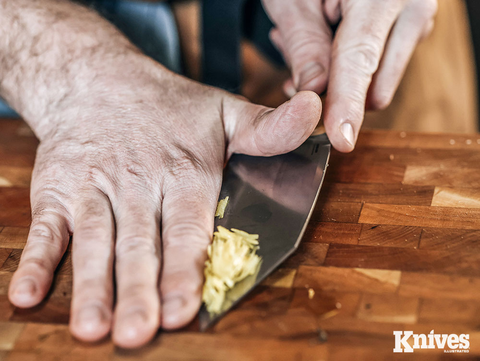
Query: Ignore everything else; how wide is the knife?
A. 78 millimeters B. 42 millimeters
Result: B. 42 millimeters
